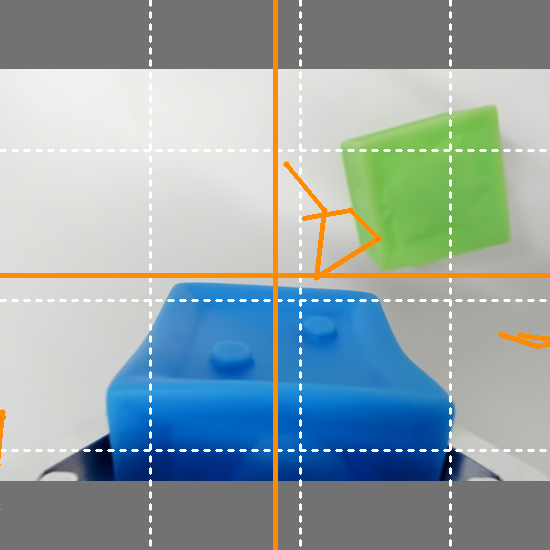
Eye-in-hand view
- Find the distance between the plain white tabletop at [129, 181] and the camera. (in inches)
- 8.8 inches
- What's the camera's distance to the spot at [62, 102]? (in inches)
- 8.3 inches
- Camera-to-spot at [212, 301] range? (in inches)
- 4.2 inches
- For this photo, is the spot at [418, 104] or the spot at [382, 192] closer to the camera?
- The spot at [382, 192]
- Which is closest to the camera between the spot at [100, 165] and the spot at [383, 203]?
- The spot at [383, 203]
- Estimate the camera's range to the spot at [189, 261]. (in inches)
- 9.2 inches
